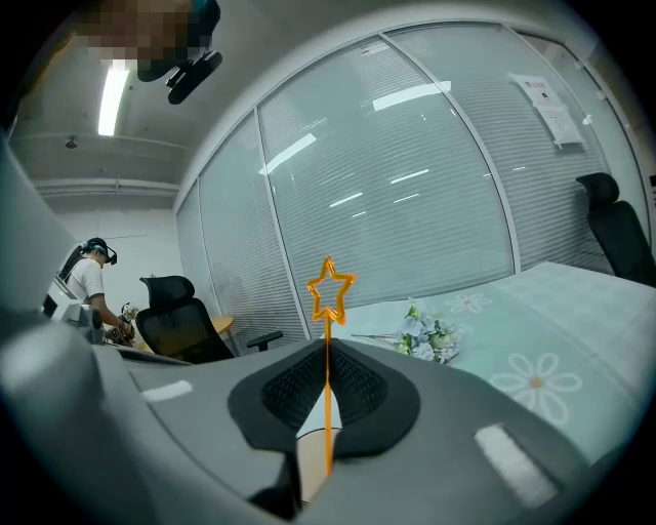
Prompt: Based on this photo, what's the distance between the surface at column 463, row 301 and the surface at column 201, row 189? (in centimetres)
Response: 237.6 centimetres.

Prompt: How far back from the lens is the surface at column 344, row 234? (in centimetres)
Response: 73.8 centimetres.

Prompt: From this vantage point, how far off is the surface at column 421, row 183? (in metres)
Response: 0.553 metres.

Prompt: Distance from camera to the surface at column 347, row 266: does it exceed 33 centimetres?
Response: Yep.

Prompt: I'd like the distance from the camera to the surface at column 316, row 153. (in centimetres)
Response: 74.6 centimetres.

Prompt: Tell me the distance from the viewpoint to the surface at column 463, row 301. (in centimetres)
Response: 42.9 centimetres.

